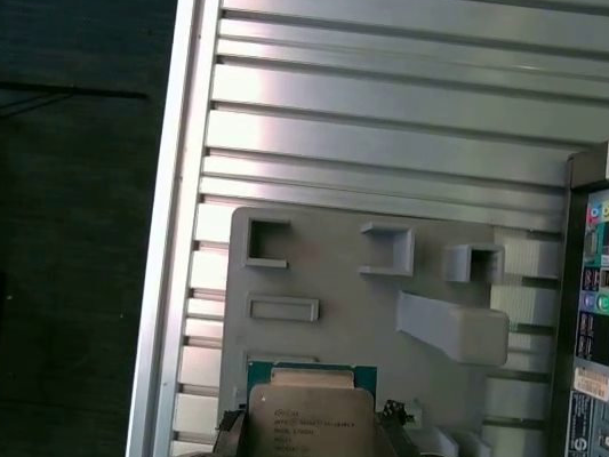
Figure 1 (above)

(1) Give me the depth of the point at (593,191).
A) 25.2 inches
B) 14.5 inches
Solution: B
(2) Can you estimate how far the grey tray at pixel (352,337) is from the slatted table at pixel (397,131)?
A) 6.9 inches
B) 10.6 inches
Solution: A
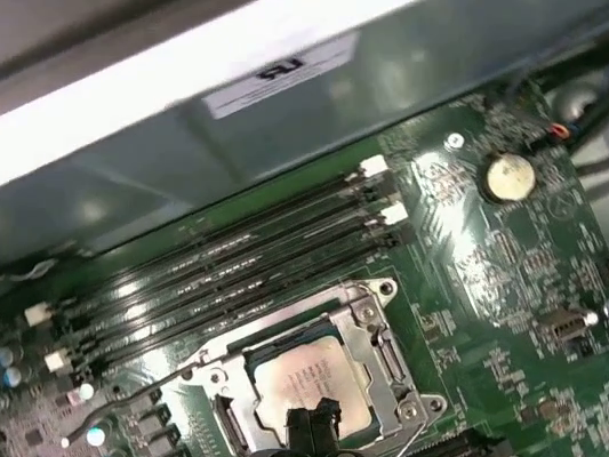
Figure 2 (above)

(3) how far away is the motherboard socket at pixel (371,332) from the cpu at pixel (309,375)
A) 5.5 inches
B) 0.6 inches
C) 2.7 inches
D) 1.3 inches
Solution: D
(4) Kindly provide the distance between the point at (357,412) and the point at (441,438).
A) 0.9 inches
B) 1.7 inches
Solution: B
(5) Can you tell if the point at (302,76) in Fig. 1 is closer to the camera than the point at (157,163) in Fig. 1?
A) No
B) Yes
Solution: B
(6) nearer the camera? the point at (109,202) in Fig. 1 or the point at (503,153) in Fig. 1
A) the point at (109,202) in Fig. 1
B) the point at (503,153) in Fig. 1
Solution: B
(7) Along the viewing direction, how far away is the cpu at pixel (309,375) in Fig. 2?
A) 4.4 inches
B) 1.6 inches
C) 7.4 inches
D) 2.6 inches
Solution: C
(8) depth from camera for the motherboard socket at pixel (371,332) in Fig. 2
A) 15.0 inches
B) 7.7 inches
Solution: B
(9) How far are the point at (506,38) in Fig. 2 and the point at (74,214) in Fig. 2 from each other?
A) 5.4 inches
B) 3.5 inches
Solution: A
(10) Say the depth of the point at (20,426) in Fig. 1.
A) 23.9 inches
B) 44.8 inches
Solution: B
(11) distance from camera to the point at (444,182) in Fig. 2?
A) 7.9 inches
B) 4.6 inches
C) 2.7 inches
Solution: A
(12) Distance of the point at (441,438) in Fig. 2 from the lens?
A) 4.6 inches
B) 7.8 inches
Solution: B
